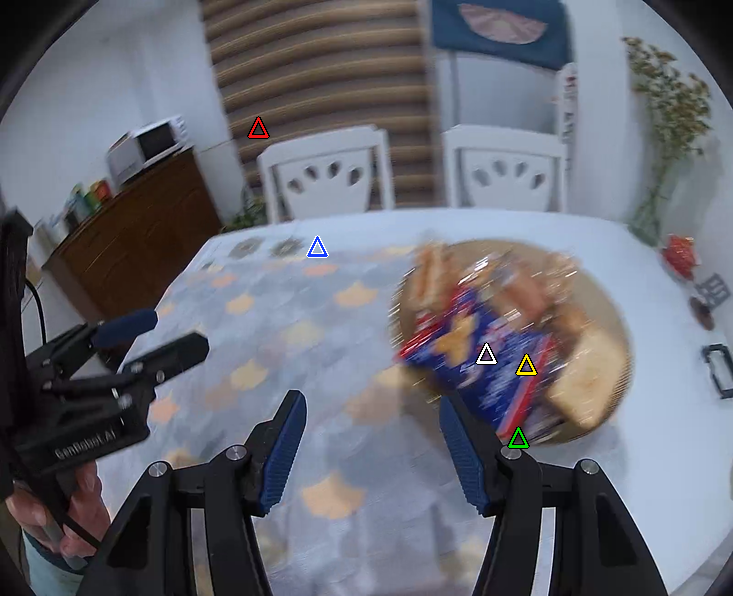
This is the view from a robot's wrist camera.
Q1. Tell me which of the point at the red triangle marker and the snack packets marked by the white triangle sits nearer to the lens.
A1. snack packets marked by the white triangle

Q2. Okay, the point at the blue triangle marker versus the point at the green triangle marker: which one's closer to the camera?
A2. point at the green triangle marker

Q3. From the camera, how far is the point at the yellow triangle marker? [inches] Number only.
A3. 7.9

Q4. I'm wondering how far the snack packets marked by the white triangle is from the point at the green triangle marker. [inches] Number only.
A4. 3.0

